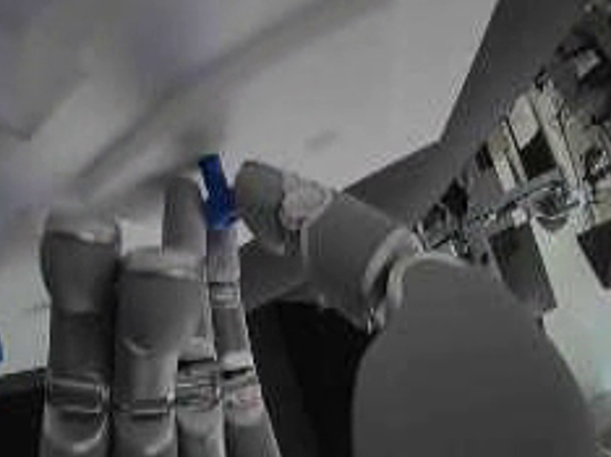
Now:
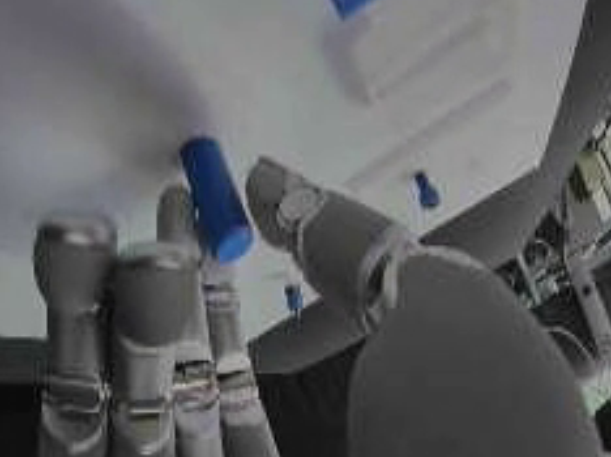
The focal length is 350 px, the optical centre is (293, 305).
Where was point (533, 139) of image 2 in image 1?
[432, 102]
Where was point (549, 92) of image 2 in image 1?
[464, 27]
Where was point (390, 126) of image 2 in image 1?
[109, 78]
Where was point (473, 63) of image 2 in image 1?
out of view
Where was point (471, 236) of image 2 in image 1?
hidden
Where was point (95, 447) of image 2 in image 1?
on the gripper
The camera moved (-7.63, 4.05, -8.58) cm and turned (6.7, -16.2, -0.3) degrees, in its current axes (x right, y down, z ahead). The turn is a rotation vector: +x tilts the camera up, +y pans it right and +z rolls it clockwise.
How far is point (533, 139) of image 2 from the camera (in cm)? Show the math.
In image 1: (432, 102)
Lens distortion: too large to triangulate
Depth ≈ 24.0 cm
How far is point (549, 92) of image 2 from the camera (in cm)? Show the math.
In image 1: (464, 27)
Lens distortion: too large to triangulate
Depth ≈ 18.8 cm
